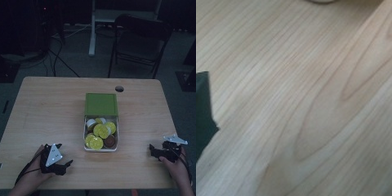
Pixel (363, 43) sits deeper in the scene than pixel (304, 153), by 2.9 cm.
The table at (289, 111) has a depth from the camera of 14.0 cm.
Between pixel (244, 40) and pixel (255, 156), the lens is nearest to pixel (255, 156).
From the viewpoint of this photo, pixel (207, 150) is 13.5 cm away.
